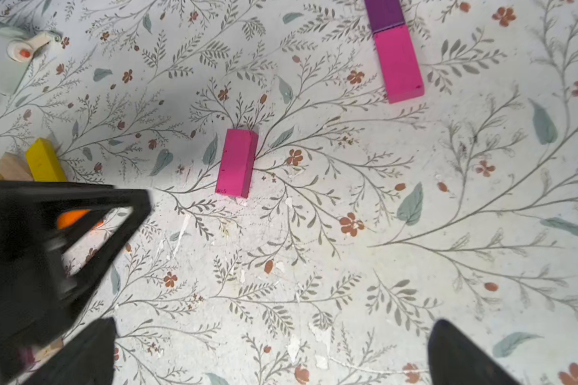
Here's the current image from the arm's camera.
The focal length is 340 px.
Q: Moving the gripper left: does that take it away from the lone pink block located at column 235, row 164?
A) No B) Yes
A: A
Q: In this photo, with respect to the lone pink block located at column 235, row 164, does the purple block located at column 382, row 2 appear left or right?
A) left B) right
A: B
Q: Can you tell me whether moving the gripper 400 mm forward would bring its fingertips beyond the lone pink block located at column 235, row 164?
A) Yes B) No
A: A
